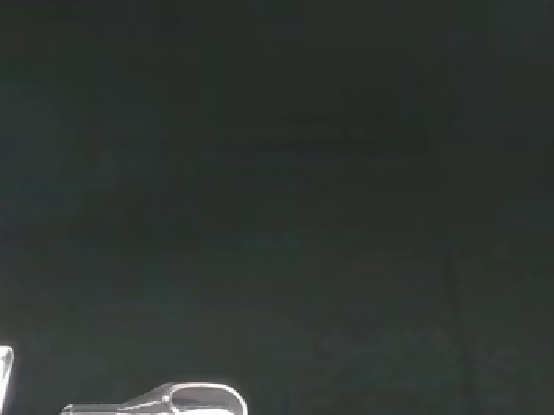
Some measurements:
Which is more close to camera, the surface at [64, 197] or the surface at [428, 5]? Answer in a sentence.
Looking at the surface at [64, 197] and the surface at [428, 5], what sits nearer the lens is the surface at [64, 197].
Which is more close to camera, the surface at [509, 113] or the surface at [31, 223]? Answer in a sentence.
Looking at the surface at [509, 113] and the surface at [31, 223], what sits nearer the lens is the surface at [31, 223].
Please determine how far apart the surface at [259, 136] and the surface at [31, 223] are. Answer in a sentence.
Between the surface at [259, 136] and the surface at [31, 223], the distance is 19.0 centimeters.
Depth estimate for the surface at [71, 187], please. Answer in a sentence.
Looking through the camera, the surface at [71, 187] is about 70.2 centimeters away.
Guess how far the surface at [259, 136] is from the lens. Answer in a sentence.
The camera is separated from the surface at [259, 136] by 75.6 centimeters.
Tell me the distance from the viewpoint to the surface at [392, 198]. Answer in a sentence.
The distance between the lens and the surface at [392, 198] is 70.5 centimeters.
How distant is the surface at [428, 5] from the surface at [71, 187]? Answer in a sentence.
The surface at [428, 5] lies at a distance from the surface at [71, 187] of about 40.5 centimeters.
